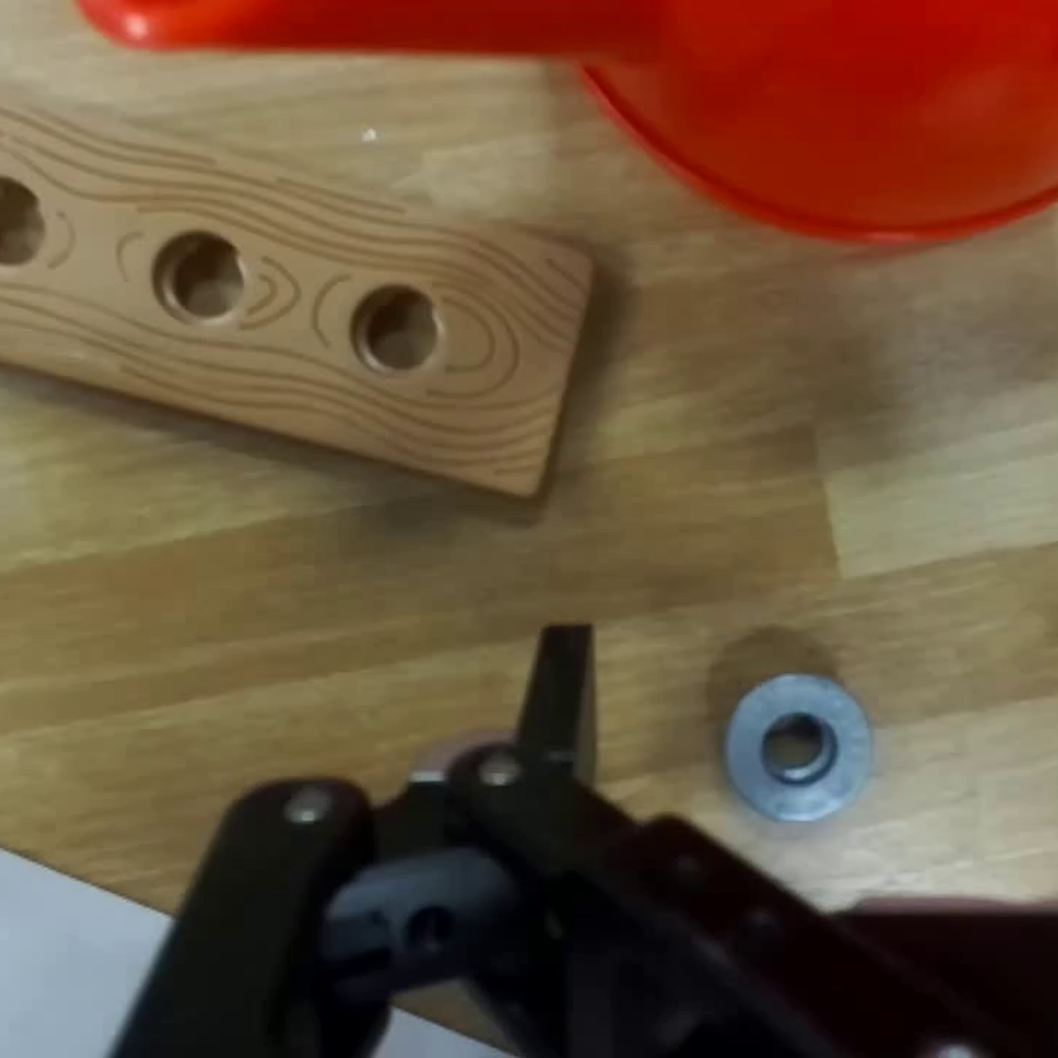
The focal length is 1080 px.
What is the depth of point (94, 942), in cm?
16.5
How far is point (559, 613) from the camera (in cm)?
17.4
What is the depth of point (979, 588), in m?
0.18
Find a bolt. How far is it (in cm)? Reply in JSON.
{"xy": [798, 804], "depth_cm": 17.0}
